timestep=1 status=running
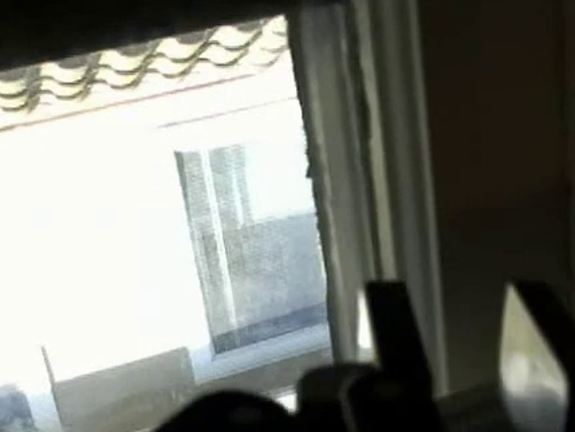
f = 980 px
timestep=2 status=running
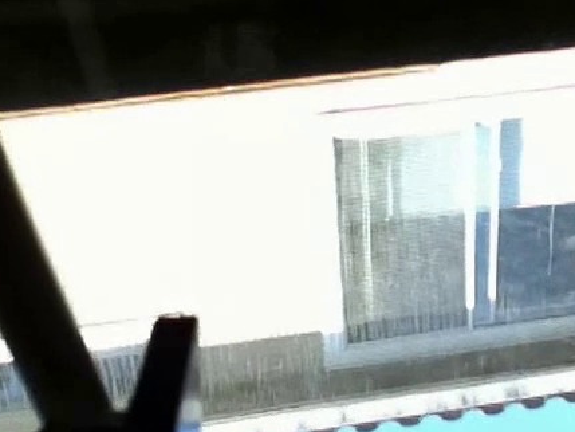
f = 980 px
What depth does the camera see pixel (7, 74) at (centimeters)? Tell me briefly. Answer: Looks like 22.0 cm.
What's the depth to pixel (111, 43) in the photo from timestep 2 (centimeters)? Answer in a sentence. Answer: Pixel (111, 43) in the photo from timestep 2 sits about 22.3 cm away.
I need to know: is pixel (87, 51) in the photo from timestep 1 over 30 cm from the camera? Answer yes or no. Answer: no
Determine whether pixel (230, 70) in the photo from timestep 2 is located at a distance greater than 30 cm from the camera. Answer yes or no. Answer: no
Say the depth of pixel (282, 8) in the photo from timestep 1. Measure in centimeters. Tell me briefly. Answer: Approximately 25.3 cm.
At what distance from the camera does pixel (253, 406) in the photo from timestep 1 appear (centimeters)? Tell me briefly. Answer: Estimated at 12.0 cm.
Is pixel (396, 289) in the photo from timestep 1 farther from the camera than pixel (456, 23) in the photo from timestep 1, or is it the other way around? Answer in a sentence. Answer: That's pixel (456, 23) in the photo from timestep 1.
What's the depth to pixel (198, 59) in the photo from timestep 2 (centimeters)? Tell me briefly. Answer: Depth: 22.9 cm.
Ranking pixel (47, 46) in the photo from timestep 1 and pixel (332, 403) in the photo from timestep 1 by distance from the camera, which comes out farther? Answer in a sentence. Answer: Pixel (47, 46) in the photo from timestep 1 is further.
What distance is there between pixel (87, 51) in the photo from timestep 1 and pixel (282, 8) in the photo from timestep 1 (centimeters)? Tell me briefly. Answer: approx 5.1 cm
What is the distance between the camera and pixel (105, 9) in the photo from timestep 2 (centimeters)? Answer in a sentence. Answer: It's 22.1 cm away.
